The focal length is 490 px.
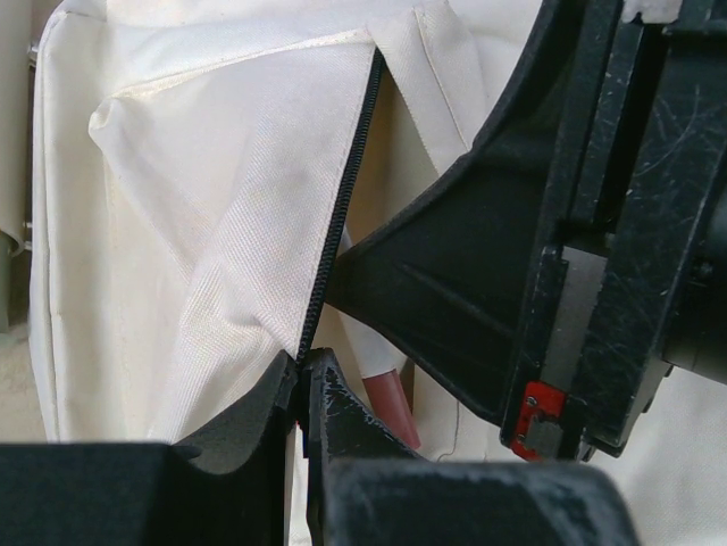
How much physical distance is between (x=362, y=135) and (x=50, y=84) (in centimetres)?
15.7

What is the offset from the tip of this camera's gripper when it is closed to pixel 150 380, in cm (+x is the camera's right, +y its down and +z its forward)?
(-8.5, 2.5, 7.9)

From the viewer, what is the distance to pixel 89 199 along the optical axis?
0.753 ft

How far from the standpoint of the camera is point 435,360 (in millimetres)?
135

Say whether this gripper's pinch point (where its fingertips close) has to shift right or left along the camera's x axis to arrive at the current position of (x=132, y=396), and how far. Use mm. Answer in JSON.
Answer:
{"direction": "left", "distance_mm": 97}

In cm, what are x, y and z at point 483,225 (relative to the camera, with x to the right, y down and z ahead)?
(2.8, -1.1, 11.9)

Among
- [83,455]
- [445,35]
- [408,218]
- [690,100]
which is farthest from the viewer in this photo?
[445,35]

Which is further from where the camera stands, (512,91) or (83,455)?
(512,91)

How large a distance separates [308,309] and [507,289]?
0.170ft

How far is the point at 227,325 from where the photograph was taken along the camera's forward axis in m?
0.142

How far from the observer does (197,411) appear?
0.491 feet

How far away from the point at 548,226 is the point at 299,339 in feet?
0.225

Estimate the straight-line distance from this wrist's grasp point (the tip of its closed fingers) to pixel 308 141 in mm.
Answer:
73

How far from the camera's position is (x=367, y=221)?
20.8 centimetres

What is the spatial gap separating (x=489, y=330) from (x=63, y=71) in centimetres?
22.6

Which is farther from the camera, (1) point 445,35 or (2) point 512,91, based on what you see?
(1) point 445,35

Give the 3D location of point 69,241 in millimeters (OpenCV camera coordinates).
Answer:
(-140, -15, 223)

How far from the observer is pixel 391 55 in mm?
185

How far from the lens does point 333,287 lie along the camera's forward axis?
0.531 ft

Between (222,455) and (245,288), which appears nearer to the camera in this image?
(222,455)

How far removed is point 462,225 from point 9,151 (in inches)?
9.08

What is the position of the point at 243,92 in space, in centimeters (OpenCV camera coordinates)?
(-5.0, -7.4, 20.0)

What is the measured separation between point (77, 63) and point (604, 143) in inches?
9.57

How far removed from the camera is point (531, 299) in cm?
9.5

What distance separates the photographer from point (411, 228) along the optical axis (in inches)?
5.26

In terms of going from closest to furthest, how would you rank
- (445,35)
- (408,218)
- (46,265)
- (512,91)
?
(512,91) < (408,218) < (445,35) < (46,265)

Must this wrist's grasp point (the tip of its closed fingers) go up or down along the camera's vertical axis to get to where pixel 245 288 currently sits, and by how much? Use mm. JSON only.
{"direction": "up", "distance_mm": 22}
